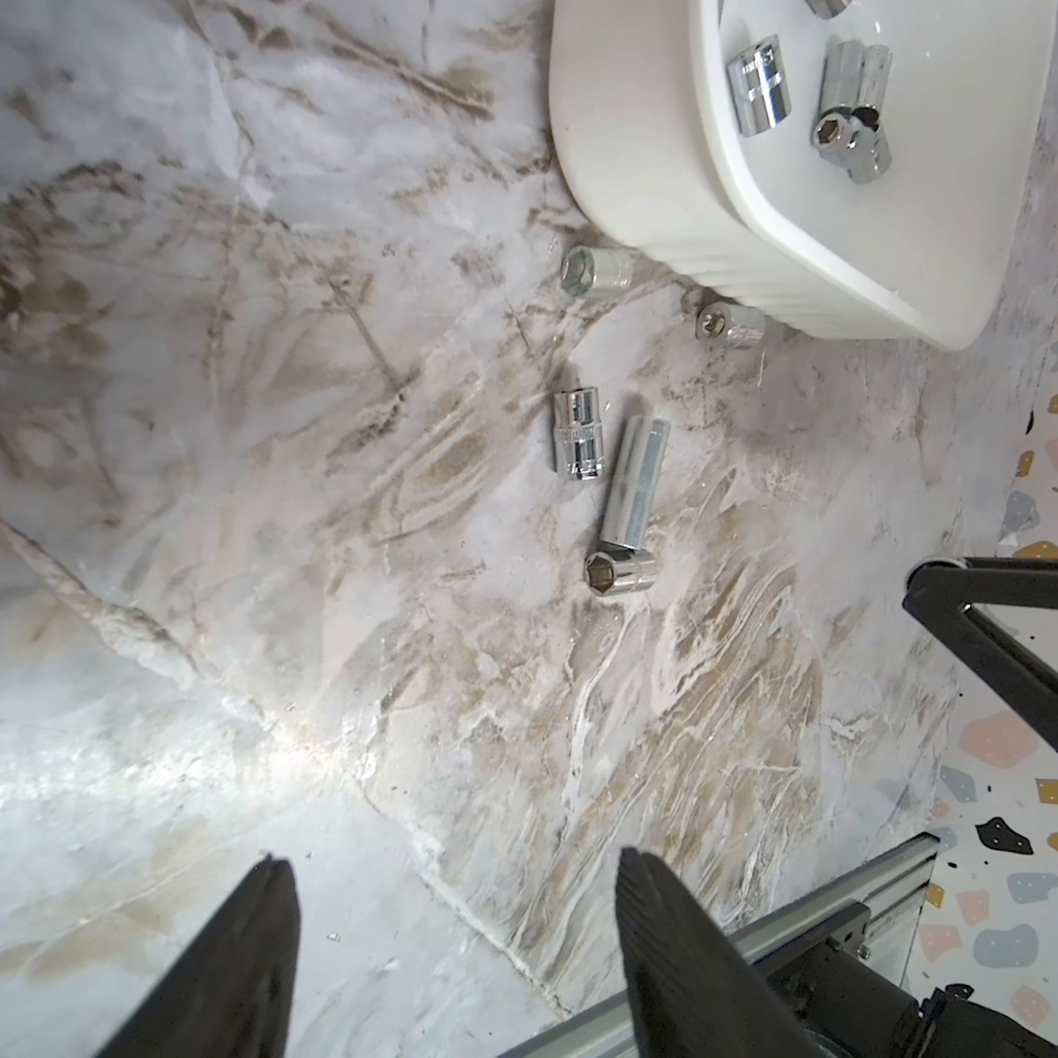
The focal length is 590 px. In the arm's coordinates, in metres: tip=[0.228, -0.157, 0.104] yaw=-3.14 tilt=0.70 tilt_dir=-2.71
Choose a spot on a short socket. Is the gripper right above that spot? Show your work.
Short socket: at (578, 431)
Where the gripper would land: (263, 689)
Offset right in the picture ~ 0.107 m
Offset up in the picture ~ 0.065 m
Picture right, in the arm's axes = (cos(yaw), sin(yaw)) = (cos(-3.14), sin(-3.14)) = (-1.000, -0.002)
Picture up, in the arm's axes = (-sin(yaw), cos(yaw)) = (0.002, -1.000)
Move = offset right * picture right + offset up * picture up = 0.107 * (-1.000, -0.002) + 0.065 * (0.002, -1.000) = (-0.107, -0.065) m
Goal = tip + move = (0.228, -0.157) + (-0.107, -0.065) = (0.121, -0.222) m
Distance to move = sqrt((-0.107)**2 + (-0.065)**2) = 0.125 m
Lined up (within 0.02 m)? 0.125 >= 0.02, so no
